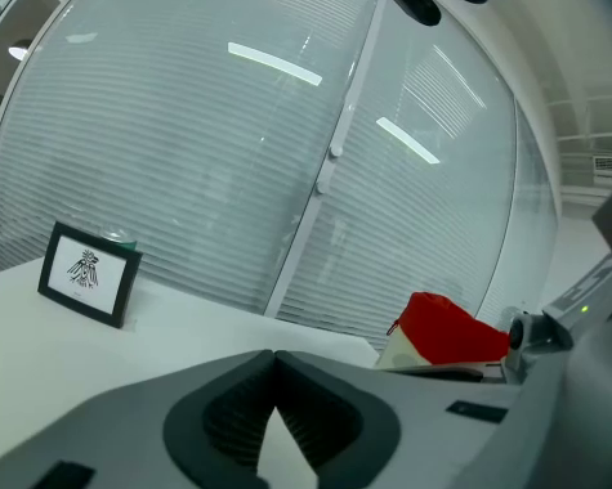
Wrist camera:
Operator: Tell me whether the spot at (354,124) is closer to the camera than the spot at (120,207). Reply YES or NO.
Robot: NO
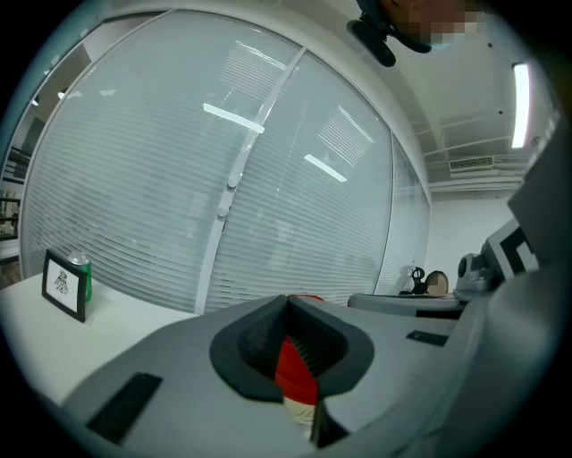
Operator: Tell me whether the spot at (299,155) is closer to the camera than the spot at (406,279). Reply YES or NO.
Robot: YES
